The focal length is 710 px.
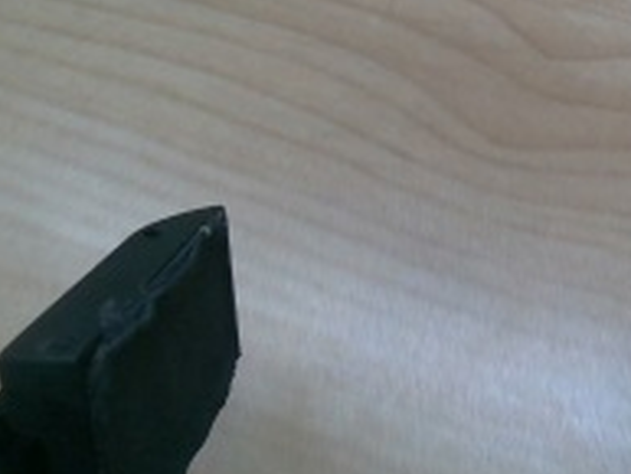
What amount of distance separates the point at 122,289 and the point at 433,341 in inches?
2.35

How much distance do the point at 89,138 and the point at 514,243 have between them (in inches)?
3.47

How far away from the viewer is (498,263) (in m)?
0.125

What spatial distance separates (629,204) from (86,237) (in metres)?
0.102

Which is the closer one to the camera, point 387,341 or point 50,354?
point 50,354

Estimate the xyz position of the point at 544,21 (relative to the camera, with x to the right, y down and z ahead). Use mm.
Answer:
(50, -47, 148)

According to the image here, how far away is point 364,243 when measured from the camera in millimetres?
132

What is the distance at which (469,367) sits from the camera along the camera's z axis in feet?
0.386

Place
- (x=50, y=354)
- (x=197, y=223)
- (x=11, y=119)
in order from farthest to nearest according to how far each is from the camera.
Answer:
(x=11, y=119) > (x=197, y=223) > (x=50, y=354)

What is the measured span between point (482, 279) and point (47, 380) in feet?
0.255

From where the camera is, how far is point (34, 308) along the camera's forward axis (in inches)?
5.42

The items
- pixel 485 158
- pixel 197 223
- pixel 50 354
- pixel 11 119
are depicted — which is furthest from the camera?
pixel 11 119

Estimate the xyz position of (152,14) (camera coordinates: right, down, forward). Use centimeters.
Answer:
(-3.6, -5.0, 16.7)

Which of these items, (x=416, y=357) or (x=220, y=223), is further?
(x=416, y=357)

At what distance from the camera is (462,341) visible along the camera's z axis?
12.0 centimetres

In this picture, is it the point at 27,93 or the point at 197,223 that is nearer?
the point at 197,223

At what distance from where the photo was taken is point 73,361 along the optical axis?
0.217ft

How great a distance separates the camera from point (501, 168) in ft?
0.437

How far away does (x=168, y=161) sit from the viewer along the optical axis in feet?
0.485

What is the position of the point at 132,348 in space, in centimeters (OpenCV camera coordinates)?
(-1.7, 1.0, 7.2)

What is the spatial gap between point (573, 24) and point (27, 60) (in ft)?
0.391

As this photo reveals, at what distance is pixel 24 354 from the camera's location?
0.068 metres
